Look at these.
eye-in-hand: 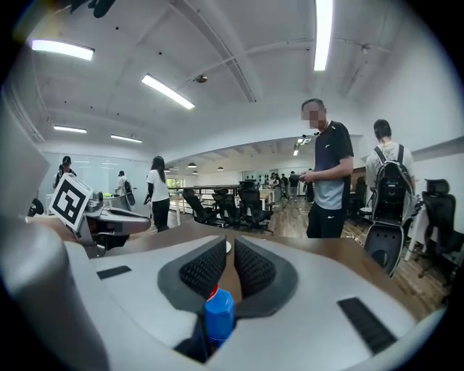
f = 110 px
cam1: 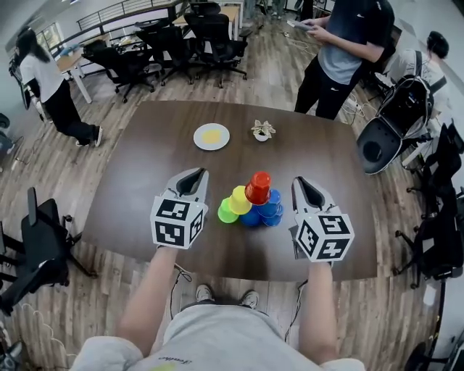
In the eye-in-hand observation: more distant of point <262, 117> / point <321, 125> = point <262, 117>
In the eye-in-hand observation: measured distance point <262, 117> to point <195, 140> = 2.3 m
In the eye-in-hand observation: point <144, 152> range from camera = 4.5 m
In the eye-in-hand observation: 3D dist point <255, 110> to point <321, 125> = 2.4 m
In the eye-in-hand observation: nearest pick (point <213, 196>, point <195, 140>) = point <213, 196>
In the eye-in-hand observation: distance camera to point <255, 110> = 2.6 m
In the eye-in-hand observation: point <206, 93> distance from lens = 2.5 m
